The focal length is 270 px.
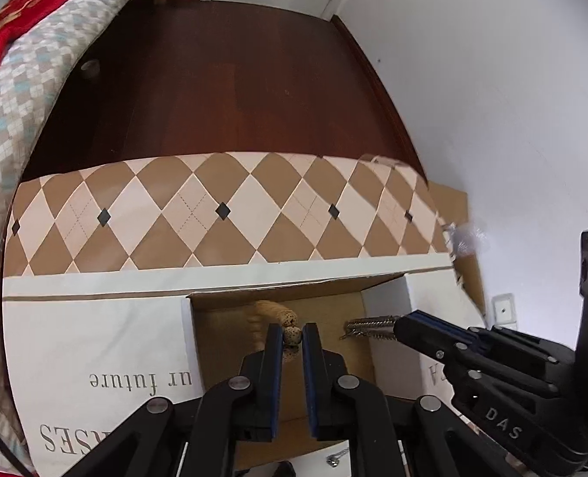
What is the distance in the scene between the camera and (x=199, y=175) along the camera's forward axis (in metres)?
0.255

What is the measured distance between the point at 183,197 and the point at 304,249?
0.131 metres

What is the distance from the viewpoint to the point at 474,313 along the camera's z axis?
0.682 m

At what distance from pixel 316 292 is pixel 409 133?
110.4 cm

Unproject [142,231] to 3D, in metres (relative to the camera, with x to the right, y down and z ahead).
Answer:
(-0.139, -0.009, 0.218)

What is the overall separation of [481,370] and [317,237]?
8.07 inches

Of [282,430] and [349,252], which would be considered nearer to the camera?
[282,430]

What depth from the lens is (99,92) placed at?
0.716 metres

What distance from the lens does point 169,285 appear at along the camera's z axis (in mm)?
211

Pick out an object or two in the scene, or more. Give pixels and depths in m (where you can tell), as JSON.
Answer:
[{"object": "open cardboard box", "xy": [219, 340], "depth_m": 0.208}, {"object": "tan beaded bracelet", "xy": [277, 314]}, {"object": "wall", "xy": [505, 97]}]

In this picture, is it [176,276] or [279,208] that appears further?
[279,208]

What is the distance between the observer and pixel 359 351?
249 mm

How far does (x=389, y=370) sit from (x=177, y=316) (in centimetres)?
20.5

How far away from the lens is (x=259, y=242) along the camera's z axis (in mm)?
254

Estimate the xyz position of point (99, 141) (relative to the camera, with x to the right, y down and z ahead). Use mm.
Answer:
(-636, -340, 666)

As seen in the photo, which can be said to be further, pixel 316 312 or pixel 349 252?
pixel 349 252

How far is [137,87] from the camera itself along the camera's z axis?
778 millimetres

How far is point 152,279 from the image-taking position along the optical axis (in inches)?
8.17
